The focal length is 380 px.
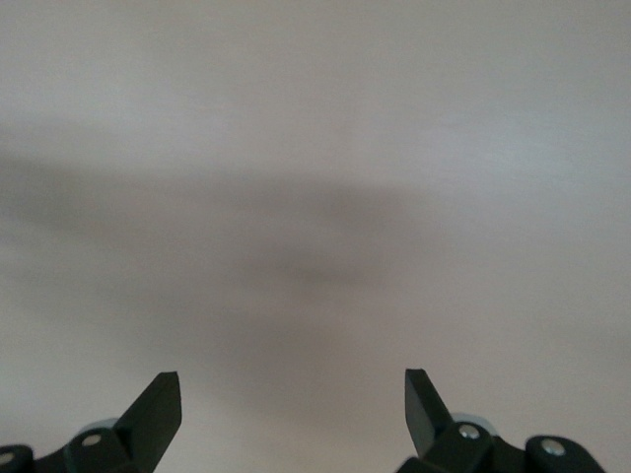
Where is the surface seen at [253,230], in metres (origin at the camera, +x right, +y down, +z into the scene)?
(-0.073, -0.009, 0.433)

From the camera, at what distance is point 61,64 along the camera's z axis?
18.56 inches

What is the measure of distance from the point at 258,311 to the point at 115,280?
208 mm

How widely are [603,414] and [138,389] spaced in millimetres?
546

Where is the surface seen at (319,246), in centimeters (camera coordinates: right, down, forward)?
(0.2, 1.0, 41.5)

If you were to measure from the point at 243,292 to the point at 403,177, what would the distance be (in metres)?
0.225

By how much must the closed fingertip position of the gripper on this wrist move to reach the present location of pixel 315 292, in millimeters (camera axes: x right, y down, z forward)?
(7, 0, 261)

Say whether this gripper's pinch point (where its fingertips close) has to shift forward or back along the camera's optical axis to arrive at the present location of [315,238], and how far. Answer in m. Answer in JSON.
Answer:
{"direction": "forward", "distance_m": 0.251}

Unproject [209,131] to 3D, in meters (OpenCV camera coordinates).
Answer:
(-0.122, -0.120, 0.429)

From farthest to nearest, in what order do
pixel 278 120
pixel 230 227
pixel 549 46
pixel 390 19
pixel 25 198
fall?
pixel 25 198 → pixel 230 227 → pixel 278 120 → pixel 390 19 → pixel 549 46

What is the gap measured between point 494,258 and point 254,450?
0.374 m

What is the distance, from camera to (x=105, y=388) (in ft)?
1.774

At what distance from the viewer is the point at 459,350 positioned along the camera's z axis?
0.390 meters

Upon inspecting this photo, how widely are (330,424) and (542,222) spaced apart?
0.318 metres

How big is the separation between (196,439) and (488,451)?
50.8 cm

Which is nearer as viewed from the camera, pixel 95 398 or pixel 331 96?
pixel 331 96

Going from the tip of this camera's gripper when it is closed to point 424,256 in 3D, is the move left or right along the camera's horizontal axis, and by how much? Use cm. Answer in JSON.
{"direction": "right", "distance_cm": 11.8}

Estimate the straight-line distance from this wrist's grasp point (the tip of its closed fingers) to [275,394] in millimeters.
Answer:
328

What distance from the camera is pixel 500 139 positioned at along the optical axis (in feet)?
1.139

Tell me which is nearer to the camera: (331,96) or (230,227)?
(331,96)

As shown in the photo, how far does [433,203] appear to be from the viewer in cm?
37.4

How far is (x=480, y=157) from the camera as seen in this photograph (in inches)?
13.95

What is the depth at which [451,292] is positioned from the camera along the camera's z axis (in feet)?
1.256

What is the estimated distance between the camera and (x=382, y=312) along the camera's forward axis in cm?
40.7

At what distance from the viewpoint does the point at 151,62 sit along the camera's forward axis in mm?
436

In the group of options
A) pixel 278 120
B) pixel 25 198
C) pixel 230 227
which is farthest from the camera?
pixel 25 198

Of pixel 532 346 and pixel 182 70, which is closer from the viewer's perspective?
pixel 532 346
